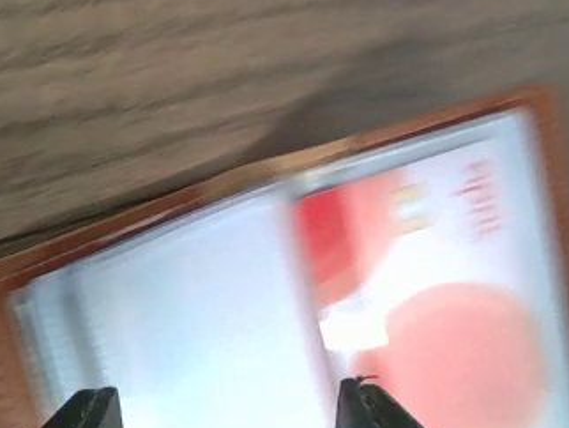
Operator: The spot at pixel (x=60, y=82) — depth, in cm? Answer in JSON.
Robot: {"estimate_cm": 13.4}
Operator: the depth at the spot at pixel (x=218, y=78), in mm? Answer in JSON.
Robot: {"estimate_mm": 163}
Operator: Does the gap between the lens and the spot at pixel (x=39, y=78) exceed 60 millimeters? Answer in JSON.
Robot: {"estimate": true}
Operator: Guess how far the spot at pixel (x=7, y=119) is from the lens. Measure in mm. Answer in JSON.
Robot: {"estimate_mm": 127}
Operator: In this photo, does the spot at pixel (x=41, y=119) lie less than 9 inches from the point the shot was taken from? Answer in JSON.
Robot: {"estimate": true}
